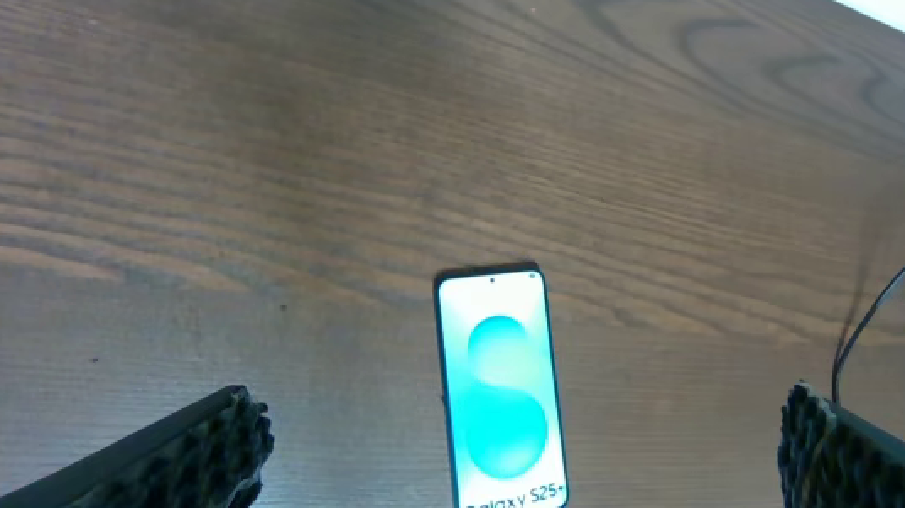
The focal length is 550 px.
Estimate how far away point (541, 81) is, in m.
0.401
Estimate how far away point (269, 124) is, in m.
0.320
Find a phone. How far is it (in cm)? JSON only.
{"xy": [497, 350], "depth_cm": 35.1}
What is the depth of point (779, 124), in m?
0.501
